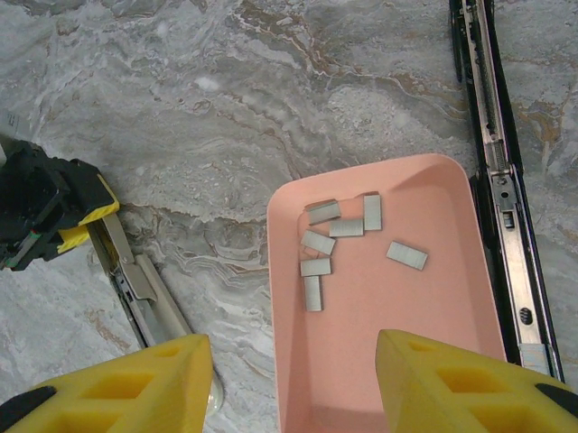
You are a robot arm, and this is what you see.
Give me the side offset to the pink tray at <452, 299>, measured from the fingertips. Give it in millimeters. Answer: Centering the tool tip on the pink tray at <452, 299> calls for a sideways translation of 106 millimeters to the right.
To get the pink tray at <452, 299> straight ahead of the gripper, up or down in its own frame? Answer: To aim directly at the pink tray at <452, 299>, the end effector must shift, in its own frame, down.
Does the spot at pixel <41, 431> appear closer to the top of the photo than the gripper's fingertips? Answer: No.
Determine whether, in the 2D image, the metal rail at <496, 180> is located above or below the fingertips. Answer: In the 2D image, the metal rail at <496, 180> is above the fingertips.
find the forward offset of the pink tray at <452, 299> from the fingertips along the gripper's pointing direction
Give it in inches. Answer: Depth-wise, along the approach, the pink tray at <452, 299> lies in front of the fingers by 4.6 inches.
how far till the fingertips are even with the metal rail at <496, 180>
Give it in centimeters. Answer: The approach depth from the fingertips to the metal rail at <496, 180> is about 13.5 centimeters.
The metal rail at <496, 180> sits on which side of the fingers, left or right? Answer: Relative to my fingers, the metal rail at <496, 180> is on my right.
